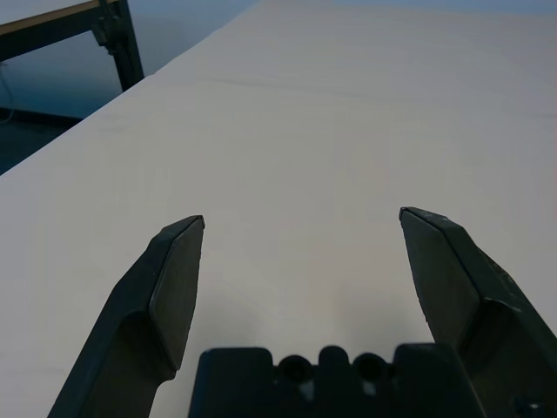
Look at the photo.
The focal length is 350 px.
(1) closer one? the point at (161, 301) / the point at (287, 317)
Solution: The point at (161, 301).
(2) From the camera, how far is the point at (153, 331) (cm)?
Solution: 7.9 centimetres.
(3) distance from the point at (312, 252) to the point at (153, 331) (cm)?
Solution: 15.4 centimetres.
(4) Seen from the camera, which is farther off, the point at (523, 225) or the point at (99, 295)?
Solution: The point at (523, 225).
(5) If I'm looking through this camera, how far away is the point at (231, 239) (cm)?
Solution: 23.2 centimetres.
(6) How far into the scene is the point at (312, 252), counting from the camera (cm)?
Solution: 22.5 centimetres.
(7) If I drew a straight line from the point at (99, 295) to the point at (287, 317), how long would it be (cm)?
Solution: 10.7 centimetres.
